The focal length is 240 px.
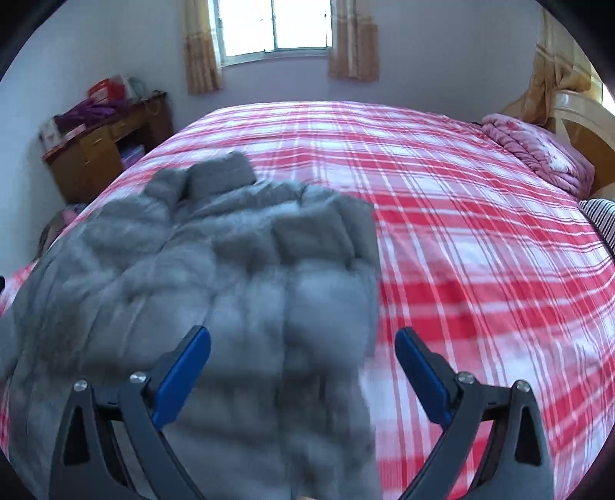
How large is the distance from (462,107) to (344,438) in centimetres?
228.8

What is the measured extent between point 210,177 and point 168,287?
7.76 inches

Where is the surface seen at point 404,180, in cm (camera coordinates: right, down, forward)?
(17.9, -14.1, 36.4)

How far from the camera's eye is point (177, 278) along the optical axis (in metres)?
0.200

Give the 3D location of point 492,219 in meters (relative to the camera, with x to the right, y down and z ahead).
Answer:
(0.312, -0.070, 0.288)

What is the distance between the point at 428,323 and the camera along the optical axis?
0.187 metres

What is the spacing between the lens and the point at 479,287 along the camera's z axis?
207 mm

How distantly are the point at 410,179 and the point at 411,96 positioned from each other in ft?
5.605

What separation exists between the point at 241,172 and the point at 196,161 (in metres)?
0.227

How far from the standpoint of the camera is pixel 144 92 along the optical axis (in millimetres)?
1425

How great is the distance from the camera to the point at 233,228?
0.245m

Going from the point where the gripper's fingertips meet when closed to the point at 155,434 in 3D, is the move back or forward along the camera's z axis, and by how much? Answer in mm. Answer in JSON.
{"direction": "back", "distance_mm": 88}

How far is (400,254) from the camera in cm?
24.6

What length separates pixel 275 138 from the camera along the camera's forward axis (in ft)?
1.749

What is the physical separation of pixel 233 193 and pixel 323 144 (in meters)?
0.287

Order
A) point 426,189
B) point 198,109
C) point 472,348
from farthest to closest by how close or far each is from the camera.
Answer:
point 198,109
point 426,189
point 472,348

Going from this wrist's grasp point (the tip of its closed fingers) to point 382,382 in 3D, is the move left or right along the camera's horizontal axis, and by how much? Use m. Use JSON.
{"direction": "right", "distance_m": 0.061}

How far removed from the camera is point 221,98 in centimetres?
158.6

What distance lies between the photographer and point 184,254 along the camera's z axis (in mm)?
224

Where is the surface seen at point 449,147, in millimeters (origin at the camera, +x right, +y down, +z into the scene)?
(419, -325, 515)

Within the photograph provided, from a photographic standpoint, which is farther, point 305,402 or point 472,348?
point 472,348

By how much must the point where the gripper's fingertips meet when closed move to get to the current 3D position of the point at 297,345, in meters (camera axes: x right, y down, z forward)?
(-0.004, 0.019, 0.023)

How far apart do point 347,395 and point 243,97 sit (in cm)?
213.1

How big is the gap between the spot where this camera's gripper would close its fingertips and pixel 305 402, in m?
0.054

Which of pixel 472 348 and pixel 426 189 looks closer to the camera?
pixel 472 348

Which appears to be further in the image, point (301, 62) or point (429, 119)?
point (301, 62)

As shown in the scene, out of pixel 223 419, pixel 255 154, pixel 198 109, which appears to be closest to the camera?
pixel 223 419
